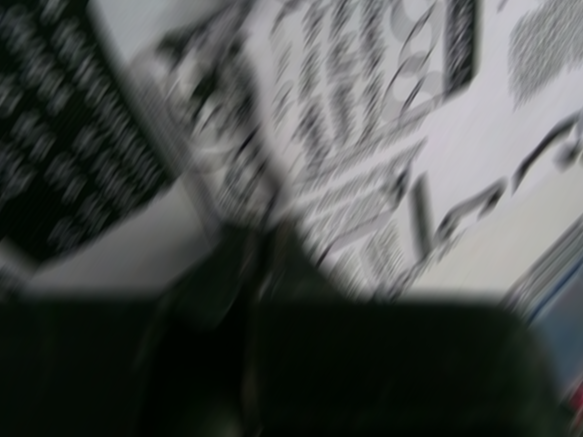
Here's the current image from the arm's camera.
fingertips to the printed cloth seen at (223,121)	4.6 centimetres
